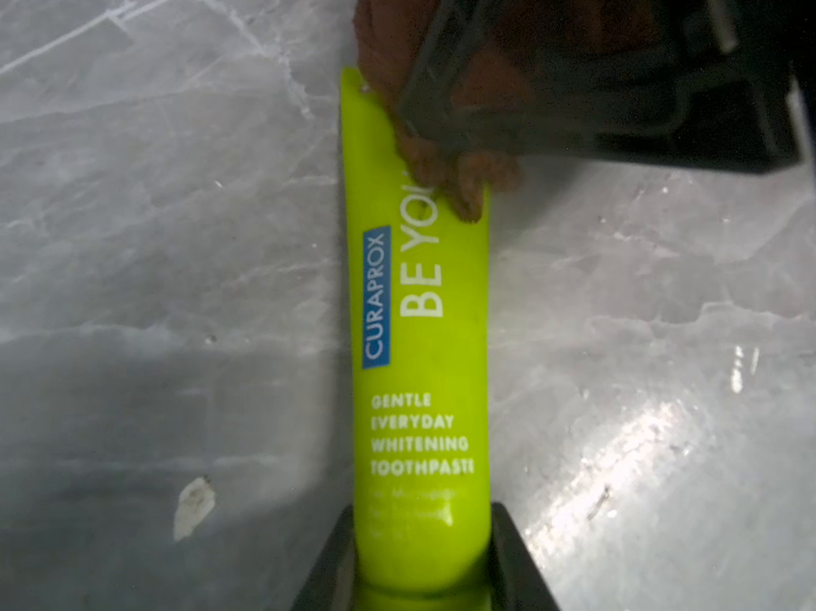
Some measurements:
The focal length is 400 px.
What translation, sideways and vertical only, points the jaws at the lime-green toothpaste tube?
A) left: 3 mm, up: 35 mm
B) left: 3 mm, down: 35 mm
A) left: 3 mm, up: 35 mm
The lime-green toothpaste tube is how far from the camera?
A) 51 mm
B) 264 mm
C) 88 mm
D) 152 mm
C) 88 mm
